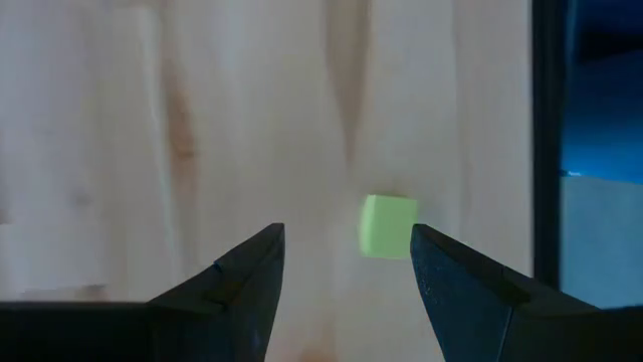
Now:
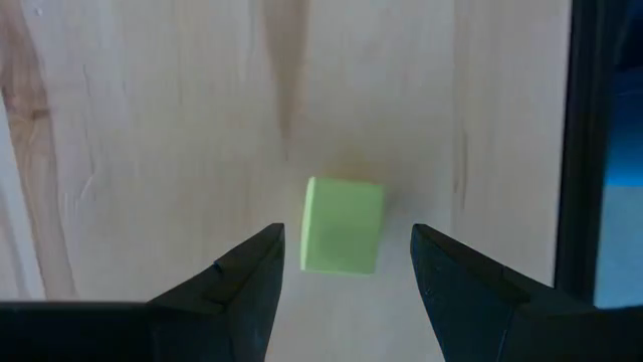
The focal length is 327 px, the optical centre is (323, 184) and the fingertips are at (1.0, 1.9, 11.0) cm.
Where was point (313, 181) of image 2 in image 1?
[374, 197]
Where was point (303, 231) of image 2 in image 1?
[365, 230]
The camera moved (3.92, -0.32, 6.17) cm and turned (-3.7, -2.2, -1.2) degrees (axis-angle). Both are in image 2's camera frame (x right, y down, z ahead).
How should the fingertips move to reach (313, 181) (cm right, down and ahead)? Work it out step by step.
In image 1: (374, 197)
Lens distortion: small
Corrected for the turn = (374, 197) rotated by (3.7, 2.2, 1.2) degrees = (387, 177)
Shift in x = 387 − 313 = 74 px
Pixels from centre = 387 − 323 = 64 px
Depth = (focal length × move right − pixels from centre × move ahead) / shift = (327 × 3.92 − 64 × 6.17) / 74 = (1281.84 − 394.88) / 74 = 886.96 / 74 = 12.0 cm
Right of the camera = (x − centre x) × depth / focal length = (313 − 323) × 12.0 / 327 = -0.4 cm
Down from the camera = (y − centre y) × depth / focal length = (181 − 184) × 12.0 / 327 = -0.1 cm
From the fingertips = (right, down, depth) − fingertips = (-0.4, -0.1, 12.0) − (1.0, 1.9, 11.0) = (-1.4, -2.0, 1.0) cm
Would closing now pinch that exact spot? no
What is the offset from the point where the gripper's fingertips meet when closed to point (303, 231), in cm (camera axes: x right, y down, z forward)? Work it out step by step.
In image 1: (365, 230)
Lens distortion: small
Corrected for the turn = (365, 230) rotated by (3.7, 2.2, 1.2) degrees = (377, 210)
Shift in x = 377 − 303 = 74 px
Pixels from centre = 377 − 323 = 54 px
Depth = (focal length × move right − pixels from centre × move ahead) / shift = (327 × 3.92 − 54 × 6.17) / 74 = (1281.84 − 333.18) / 74 = 948.66 / 74 = 12.8 cm
Right of the camera = (x − centre x) × depth / focal length = (303 − 323) × 12.8 / 327 = -0.8 cm
Down from the camera = (y − centre y) × depth / focal length = (231 − 184) × 12.8 / 327 = 1.8 cm
From the fingertips = (right, down, depth) − fingertips = (-0.8, 1.8, 12.8) − (1.0, 1.9, 11.0) = (-1.8, -0.1, 1.8) cm
Would closing now pinch that exact spot? no
